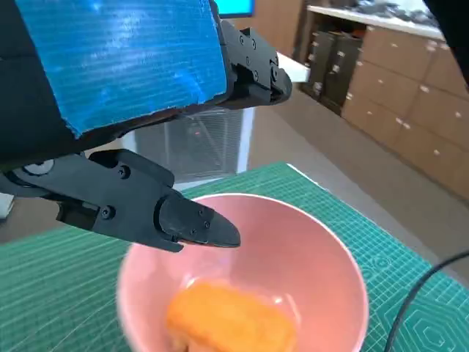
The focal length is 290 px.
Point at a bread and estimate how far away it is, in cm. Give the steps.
Location: (231, 319)
Opposite edges: (165, 316), (290, 316)
Size in the image = 290 − 165 = 125 px
Physical size ≈ 10.9 cm
Distance from the camera = focal length × physical size / size in the image = 290 × 10.9 / 125 = 25.3 cm
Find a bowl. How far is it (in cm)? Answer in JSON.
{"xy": [322, 265], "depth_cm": 27.2}
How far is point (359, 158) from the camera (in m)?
2.078
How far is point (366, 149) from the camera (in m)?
2.215
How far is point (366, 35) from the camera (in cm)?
236.8
